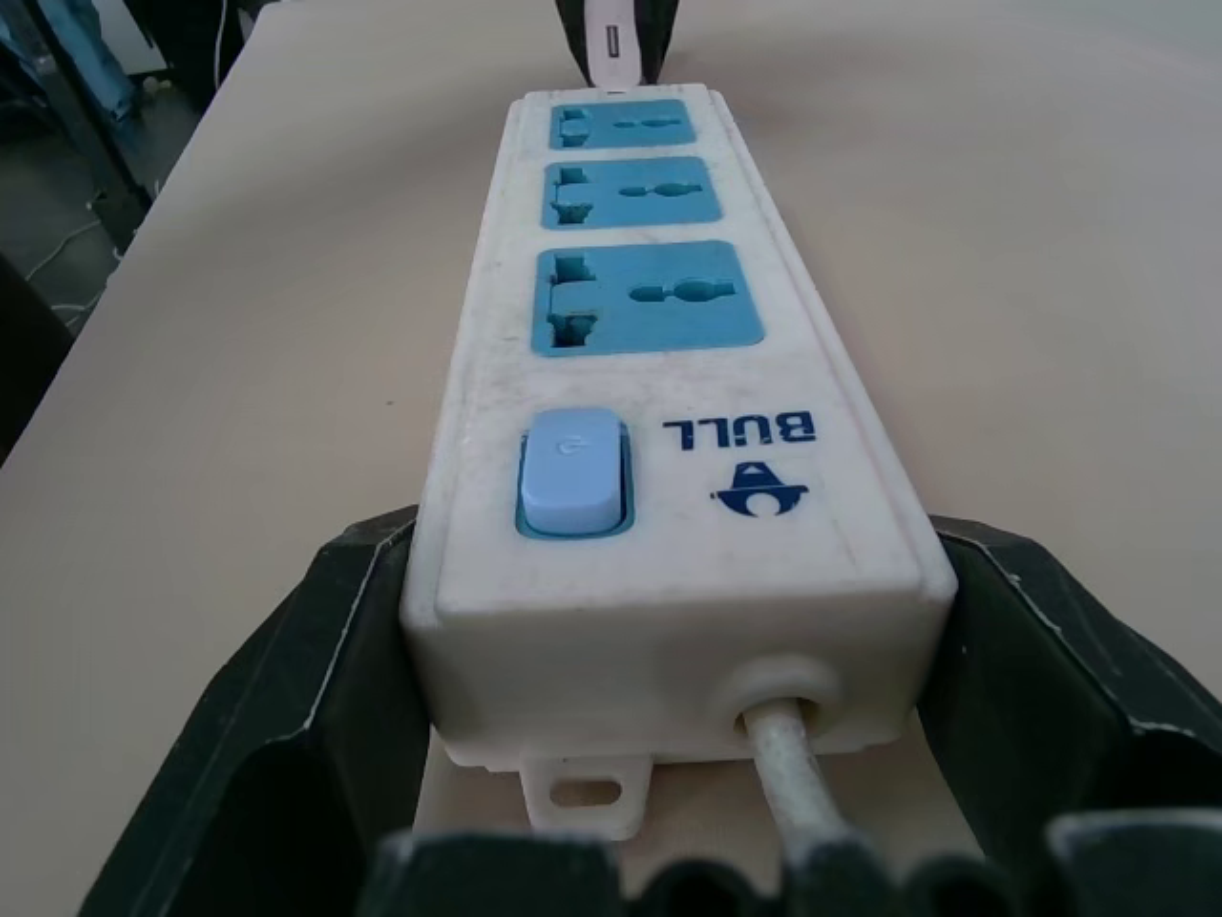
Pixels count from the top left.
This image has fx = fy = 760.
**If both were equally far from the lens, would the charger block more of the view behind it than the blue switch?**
Yes

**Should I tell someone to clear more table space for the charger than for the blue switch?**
Yes

